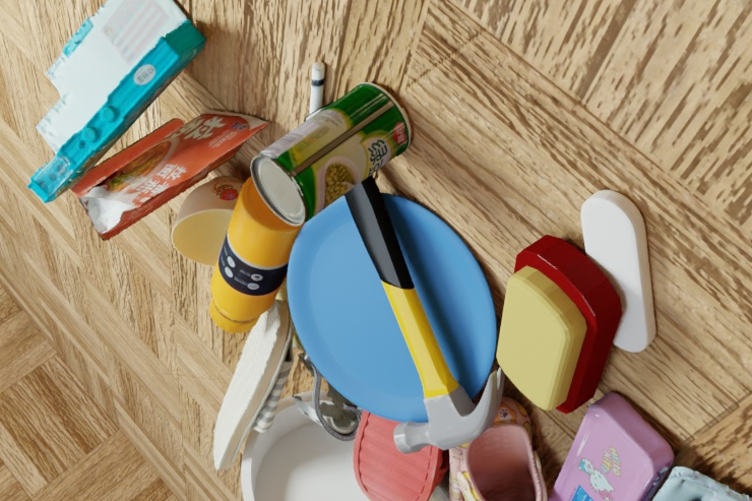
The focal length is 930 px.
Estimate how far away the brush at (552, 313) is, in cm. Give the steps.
Edge pixels: (561, 239), (562, 413)
True size across the line of sight: about 13.4 cm
Size in the image = sqrt((562 - 561)^2 + (413 - 239)^2) = 174 px
Depth = focal length * true size / size in the image = 930 * 13.4 / 174 = 71.6 cm
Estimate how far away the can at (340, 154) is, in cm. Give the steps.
Edge pixels: (262, 200), (400, 105)
True size across the line of sight: about 13.5 cm
Size in the image = sqrt((400 - 262)^2 + (200 - 105)^2) = 168 px
Depth = focal length * true size / size in the image = 930 * 13.5 / 168 = 74.7 cm
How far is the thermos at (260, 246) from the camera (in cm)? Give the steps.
Edge pixels: (257, 184), (213, 321)
True size across the line of sight: about 15.5 cm
Size in the image = sqrt((257 - 213)^2 + (321 - 184)^2) = 144 px
Depth = focal length * true size / size in the image = 930 * 15.5 / 144 = 100.1 cm
